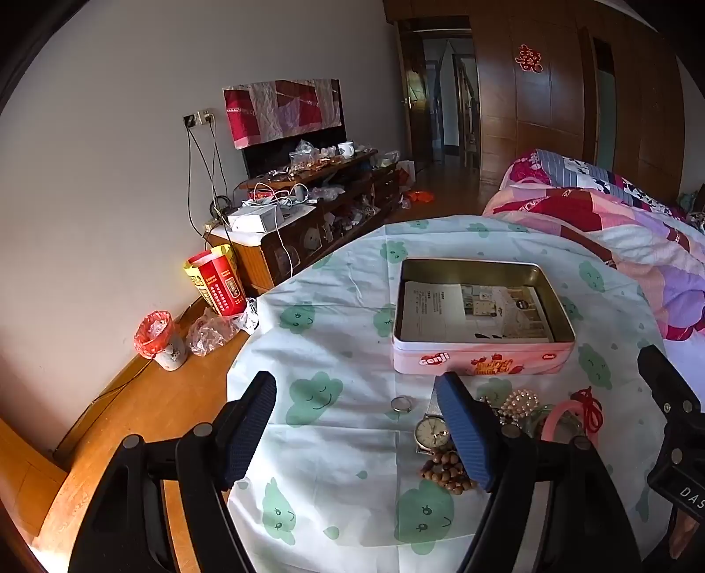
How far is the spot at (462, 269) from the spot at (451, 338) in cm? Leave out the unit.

11

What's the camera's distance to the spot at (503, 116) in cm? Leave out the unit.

204

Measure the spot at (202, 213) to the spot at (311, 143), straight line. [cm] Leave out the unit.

81

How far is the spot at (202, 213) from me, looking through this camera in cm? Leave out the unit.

121

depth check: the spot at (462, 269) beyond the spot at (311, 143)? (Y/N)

N

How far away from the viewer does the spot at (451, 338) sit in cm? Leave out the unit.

29

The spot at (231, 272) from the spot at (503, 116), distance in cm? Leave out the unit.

295

